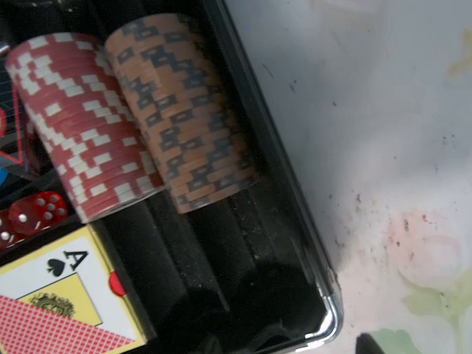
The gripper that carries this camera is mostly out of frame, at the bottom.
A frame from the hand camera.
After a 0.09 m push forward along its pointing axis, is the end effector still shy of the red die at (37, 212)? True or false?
false

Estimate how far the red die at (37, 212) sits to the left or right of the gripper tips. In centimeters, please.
13.2 to the left

